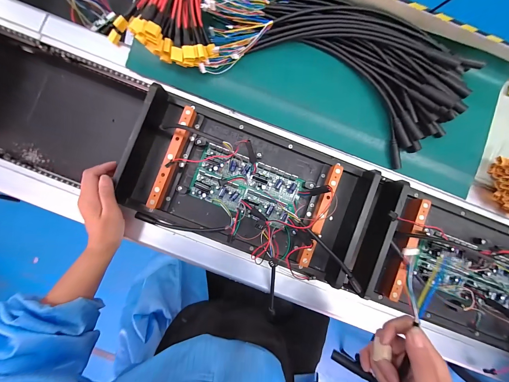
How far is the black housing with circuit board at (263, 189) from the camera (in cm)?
34.5
